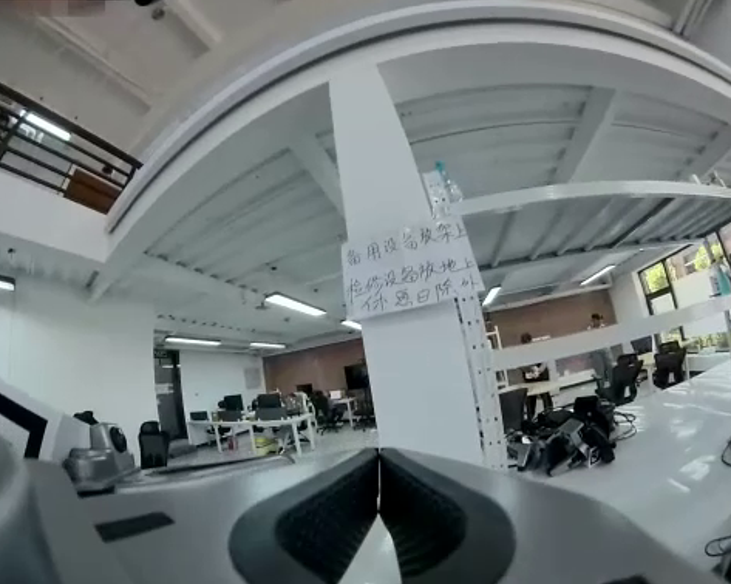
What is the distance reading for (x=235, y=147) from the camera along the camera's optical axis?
1099 mm

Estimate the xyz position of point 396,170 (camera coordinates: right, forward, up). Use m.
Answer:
(0.080, 0.618, 0.335)

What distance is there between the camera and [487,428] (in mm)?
448

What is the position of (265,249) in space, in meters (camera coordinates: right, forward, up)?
(-1.086, 2.475, 0.481)

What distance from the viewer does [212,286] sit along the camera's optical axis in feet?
8.879

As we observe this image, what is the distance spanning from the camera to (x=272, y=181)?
66.01 inches

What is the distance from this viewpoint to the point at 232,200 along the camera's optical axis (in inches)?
68.64

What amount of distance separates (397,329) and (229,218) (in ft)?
6.731

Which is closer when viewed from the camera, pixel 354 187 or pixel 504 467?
pixel 504 467

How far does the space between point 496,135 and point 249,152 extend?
5.345ft

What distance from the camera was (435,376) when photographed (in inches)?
17.65

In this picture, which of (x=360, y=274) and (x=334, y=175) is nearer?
(x=360, y=274)

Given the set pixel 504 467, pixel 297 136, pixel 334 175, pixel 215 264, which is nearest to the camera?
pixel 504 467

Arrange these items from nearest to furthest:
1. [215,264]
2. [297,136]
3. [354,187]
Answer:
[354,187], [297,136], [215,264]

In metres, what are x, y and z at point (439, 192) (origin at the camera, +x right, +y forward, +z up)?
(0.215, 0.666, 0.302)

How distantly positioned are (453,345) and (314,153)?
1.418m

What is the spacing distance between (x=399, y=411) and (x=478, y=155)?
197.2 cm

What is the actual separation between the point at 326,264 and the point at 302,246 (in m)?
0.534

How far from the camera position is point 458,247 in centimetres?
50.0

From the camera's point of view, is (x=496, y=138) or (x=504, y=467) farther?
(x=496, y=138)

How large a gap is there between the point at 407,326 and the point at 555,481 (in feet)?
2.131

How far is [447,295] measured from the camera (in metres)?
0.458

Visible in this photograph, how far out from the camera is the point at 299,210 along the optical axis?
2.043m
